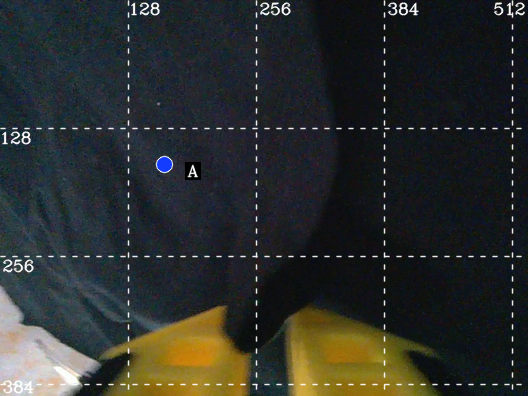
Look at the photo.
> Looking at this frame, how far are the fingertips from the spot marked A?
3.0in
